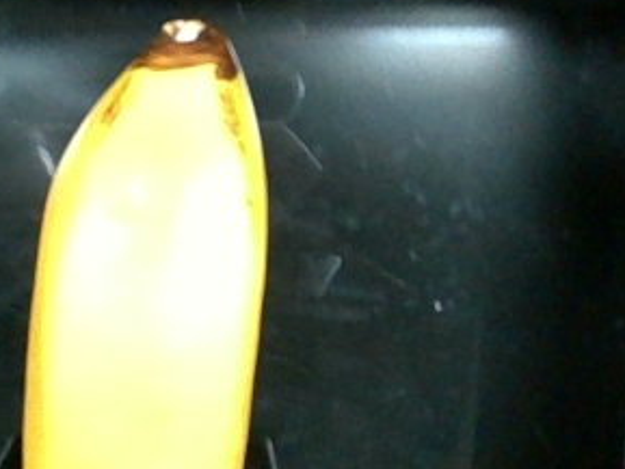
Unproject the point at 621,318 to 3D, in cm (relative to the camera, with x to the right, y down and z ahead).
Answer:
(6.2, 1.7, 18.2)

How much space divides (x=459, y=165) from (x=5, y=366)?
0.324 feet

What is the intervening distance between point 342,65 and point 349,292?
0.045 meters

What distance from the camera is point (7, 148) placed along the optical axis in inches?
6.08

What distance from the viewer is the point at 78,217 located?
0.386 feet

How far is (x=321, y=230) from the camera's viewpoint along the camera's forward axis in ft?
0.552

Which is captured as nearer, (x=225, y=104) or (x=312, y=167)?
(x=225, y=104)

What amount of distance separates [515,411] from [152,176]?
3.95 inches

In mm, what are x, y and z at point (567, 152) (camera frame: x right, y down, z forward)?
(50, -16, 174)

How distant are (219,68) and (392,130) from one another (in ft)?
0.180

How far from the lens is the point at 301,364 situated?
172mm

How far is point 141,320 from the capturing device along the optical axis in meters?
0.120

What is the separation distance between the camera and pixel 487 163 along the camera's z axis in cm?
17.1

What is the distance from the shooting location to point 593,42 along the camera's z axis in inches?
6.73

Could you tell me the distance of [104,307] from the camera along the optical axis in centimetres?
11.9

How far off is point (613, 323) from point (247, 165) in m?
0.096

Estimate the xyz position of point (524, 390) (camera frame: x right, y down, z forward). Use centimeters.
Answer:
(4.3, 3.2, 18.0)

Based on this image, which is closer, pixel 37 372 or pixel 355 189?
pixel 37 372

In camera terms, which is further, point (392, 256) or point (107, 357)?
point (392, 256)

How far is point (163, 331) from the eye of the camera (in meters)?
0.121

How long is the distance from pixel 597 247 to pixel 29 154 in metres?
0.115
